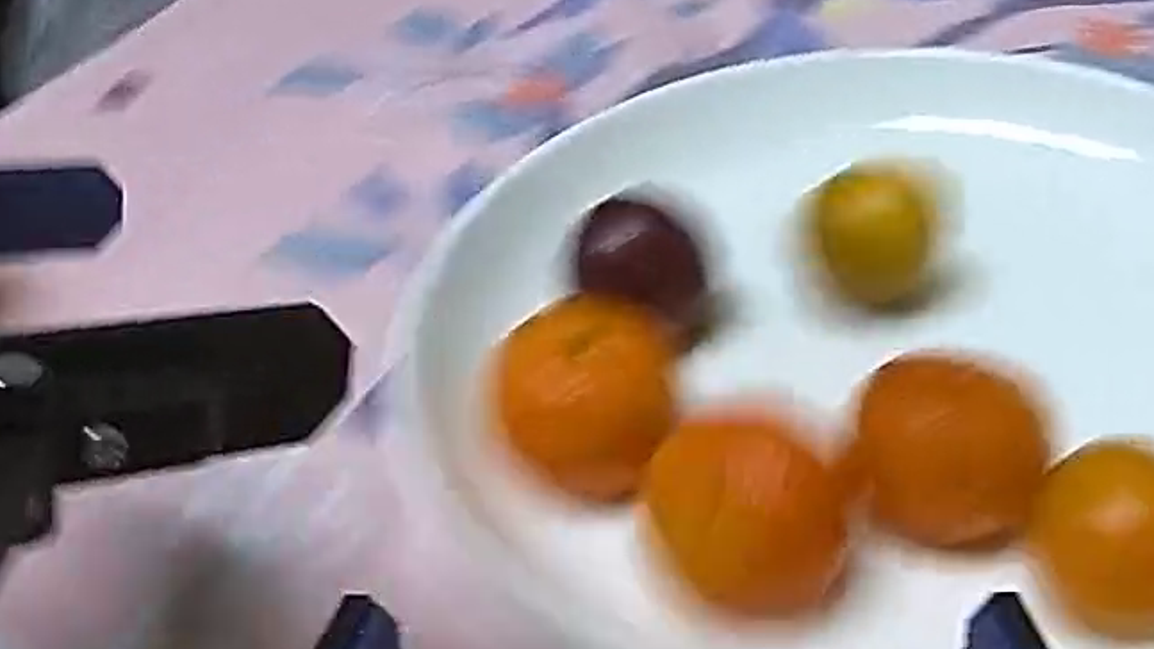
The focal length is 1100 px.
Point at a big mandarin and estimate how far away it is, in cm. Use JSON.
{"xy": [744, 509], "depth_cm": 20.8}
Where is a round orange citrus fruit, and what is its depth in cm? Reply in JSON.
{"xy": [1121, 541], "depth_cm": 19.0}
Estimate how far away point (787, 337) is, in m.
0.291
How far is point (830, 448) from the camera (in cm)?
21.3
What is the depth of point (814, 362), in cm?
28.3
